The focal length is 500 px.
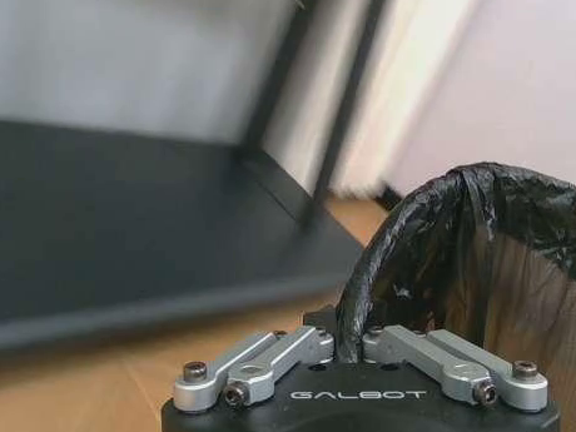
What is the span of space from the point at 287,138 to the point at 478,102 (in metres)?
0.469

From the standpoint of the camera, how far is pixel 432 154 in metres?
1.210

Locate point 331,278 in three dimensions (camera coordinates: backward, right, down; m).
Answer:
(-0.744, 0.065, 0.094)

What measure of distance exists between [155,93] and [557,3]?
2.755 ft

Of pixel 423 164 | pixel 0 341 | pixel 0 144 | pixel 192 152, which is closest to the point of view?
pixel 0 341

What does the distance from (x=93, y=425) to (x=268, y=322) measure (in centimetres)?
29.3

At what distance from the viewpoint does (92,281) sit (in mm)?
544

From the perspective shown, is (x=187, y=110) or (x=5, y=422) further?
(x=187, y=110)

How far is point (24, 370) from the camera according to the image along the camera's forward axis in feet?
1.718

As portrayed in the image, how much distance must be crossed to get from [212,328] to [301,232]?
0.229 m

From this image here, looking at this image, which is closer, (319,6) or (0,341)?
(0,341)

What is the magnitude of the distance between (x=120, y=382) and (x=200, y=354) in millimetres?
111

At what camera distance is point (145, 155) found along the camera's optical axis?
33.19 inches

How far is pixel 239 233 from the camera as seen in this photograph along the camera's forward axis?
0.749 metres

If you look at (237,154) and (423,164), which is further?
(423,164)

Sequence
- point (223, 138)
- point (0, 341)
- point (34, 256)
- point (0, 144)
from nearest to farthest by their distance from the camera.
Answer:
point (0, 341) < point (34, 256) < point (0, 144) < point (223, 138)

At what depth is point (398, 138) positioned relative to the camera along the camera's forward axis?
122.6 centimetres

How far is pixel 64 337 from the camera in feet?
1.579

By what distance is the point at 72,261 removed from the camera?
1.828 feet

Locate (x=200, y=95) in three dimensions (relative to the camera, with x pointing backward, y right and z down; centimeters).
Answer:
(-98.6, -17.1, -23.8)

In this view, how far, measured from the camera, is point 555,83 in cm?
100.5

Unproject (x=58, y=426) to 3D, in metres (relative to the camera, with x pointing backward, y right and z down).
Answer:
(-0.486, -0.219, 0.201)

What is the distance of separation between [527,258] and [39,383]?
1.584 ft
